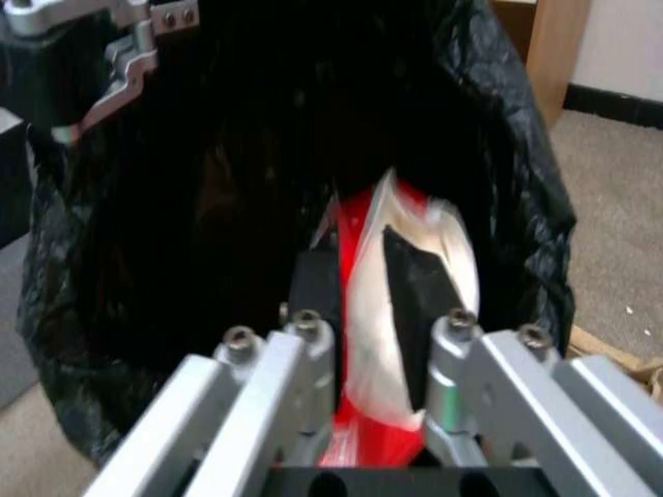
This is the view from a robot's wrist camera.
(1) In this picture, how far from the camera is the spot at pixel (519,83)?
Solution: 174 mm
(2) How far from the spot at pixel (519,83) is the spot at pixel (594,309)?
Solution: 513 mm
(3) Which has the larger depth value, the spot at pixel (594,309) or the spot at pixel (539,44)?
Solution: the spot at pixel (539,44)
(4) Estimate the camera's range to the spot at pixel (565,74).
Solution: 820 mm
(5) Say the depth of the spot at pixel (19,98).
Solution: 125 mm
